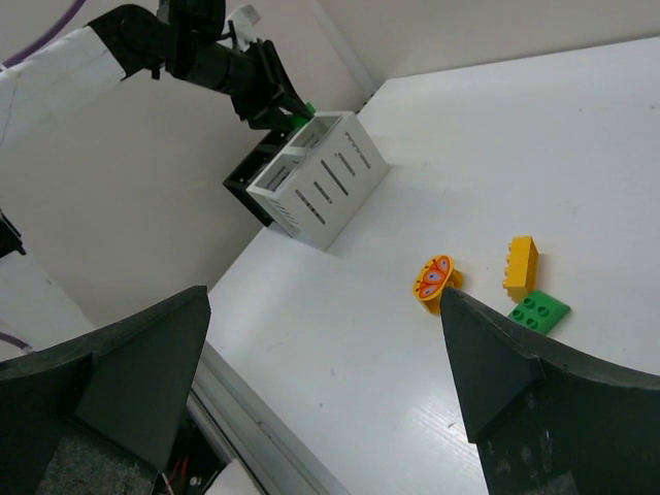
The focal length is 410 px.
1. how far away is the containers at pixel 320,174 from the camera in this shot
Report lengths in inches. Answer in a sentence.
The picture puts the containers at pixel 320,174 at a depth of 24.5 inches.
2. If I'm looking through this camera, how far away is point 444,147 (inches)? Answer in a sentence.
Seen from the camera, point 444,147 lies at a depth of 25.9 inches.
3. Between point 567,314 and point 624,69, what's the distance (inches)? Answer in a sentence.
Point 624,69 lies at a distance from point 567,314 of about 15.1 inches.
